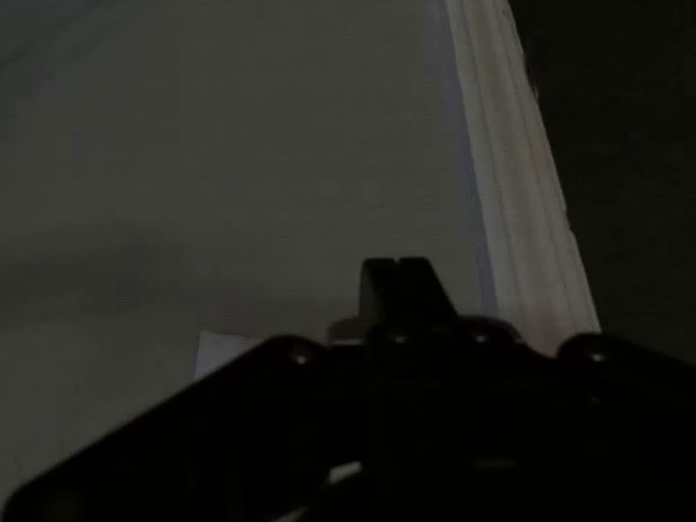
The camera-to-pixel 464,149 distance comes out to 17.9 inches.
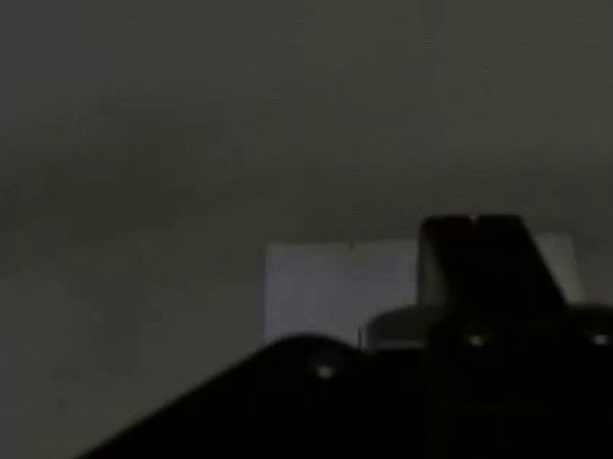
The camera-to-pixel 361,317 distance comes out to 10.9 inches.
